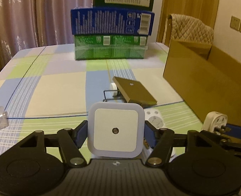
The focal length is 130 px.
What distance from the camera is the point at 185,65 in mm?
300

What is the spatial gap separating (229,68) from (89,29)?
0.495m

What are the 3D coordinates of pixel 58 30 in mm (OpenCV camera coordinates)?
(-647, -696, 1161)

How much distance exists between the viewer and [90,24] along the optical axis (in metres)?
0.371

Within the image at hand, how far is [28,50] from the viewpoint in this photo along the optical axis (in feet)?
1.658

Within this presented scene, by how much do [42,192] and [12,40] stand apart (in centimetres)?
169.7

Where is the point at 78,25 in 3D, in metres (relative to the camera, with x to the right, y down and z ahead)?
(-0.132, -0.230, 0.364)

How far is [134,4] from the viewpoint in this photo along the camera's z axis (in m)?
0.354

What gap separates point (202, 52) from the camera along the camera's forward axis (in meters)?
0.388

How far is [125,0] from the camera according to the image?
34.0cm

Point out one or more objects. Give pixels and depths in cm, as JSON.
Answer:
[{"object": "checked tablecloth", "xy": [51, 87], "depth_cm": 32.4}, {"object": "square white night light", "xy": [115, 130], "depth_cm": 13.7}]

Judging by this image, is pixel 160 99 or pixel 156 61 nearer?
pixel 160 99

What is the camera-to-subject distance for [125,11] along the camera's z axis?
36.4cm

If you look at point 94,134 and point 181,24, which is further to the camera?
point 181,24

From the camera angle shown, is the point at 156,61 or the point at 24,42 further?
the point at 24,42

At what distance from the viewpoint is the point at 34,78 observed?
1.142 feet

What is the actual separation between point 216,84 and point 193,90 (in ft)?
0.248

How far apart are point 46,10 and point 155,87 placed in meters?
1.319
